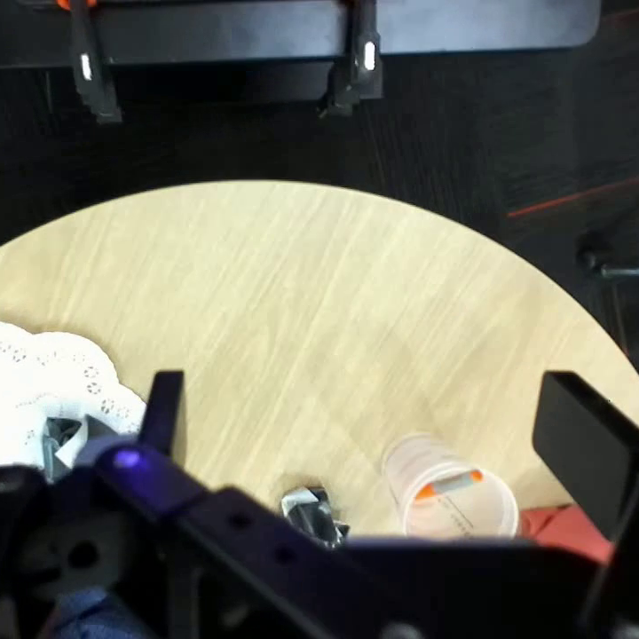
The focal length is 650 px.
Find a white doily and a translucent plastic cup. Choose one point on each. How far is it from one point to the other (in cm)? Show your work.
White doily: at (8, 378), depth: about 57.8 cm
Translucent plastic cup: at (454, 500), depth: about 59.1 cm
Gap in the image plane: about 41.6 cm
Depth gap = 59.1 - 57.8 = 1.3 cm
Distance = sqrt(gap in the image plane^2 + depth gap^2) = sqrt(41.6^2 + 1.3^2) = 41.6 cm
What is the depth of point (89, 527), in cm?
11.2
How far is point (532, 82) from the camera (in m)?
1.305
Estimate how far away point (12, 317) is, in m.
0.576
